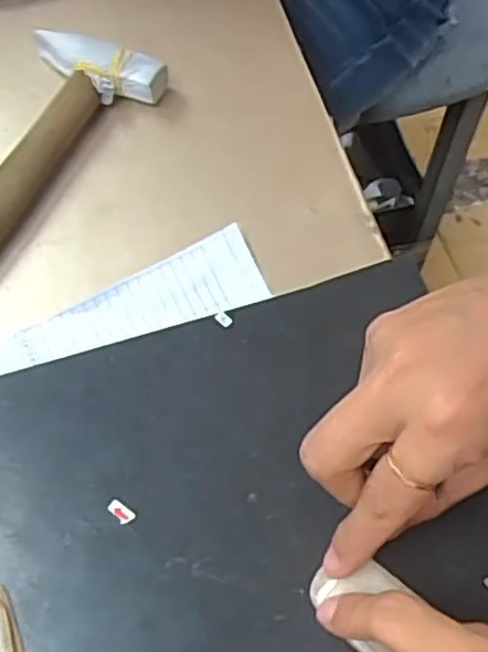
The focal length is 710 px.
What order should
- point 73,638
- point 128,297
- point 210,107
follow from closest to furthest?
point 73,638 < point 128,297 < point 210,107

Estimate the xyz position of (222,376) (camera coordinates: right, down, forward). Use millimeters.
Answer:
(-10, 23, 318)

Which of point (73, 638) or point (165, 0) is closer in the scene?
point (73, 638)

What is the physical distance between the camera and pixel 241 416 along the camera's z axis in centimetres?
30.9

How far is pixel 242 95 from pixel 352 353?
7.28 inches

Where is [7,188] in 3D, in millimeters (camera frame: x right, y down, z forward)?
(-122, -70, 373)

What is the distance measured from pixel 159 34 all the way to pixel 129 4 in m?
0.04

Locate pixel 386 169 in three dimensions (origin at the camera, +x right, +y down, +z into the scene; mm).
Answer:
(195, -211, 1008)

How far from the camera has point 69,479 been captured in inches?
11.59

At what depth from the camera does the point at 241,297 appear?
0.36m

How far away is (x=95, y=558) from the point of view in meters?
0.28

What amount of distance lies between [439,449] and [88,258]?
21.4 cm

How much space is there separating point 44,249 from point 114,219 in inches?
1.55

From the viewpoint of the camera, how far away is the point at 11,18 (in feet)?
1.49

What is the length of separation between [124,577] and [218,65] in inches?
11.79

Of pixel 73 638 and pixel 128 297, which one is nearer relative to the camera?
pixel 73 638

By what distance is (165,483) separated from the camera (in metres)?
0.29

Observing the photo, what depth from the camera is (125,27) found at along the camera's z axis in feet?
1.45

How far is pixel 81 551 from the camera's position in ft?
0.92

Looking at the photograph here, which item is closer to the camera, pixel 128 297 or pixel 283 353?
pixel 283 353

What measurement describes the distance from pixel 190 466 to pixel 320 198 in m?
0.17

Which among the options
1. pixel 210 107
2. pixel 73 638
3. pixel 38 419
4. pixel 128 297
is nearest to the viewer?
pixel 73 638

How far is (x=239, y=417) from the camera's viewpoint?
1.014 feet
